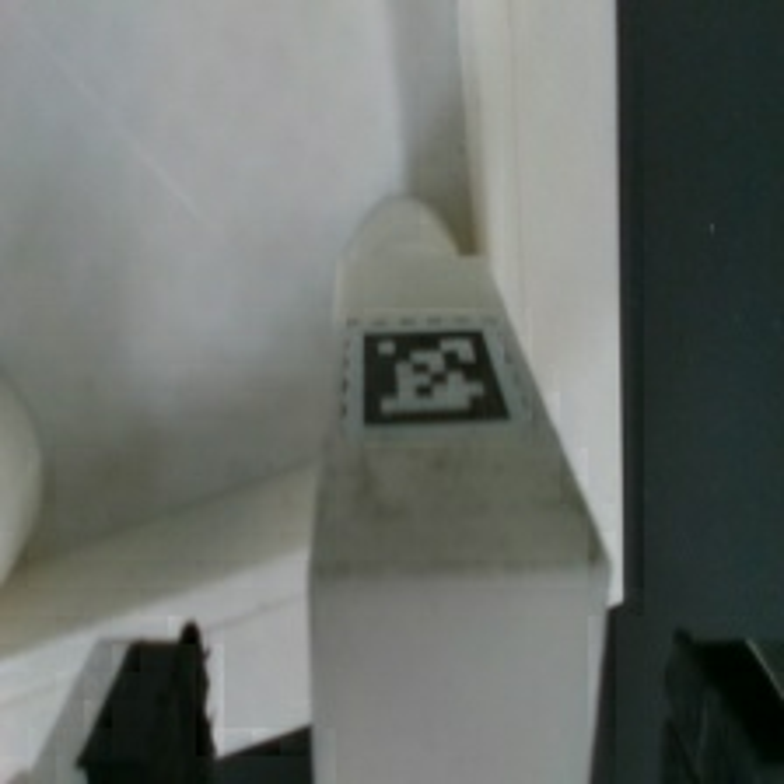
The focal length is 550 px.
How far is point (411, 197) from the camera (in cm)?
14.0
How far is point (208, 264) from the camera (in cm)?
14.1
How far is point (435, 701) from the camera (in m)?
0.06
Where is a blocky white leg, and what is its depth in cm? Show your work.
Position in the image: (449, 526)
Opposite edges: (320, 490), (582, 490)
Size in the image = 582 - 320 = 262 px
True size ≈ 3.1 cm
Distance = focal length · true size / size in the image = 550 · 3.1 / 262 = 6.5 cm
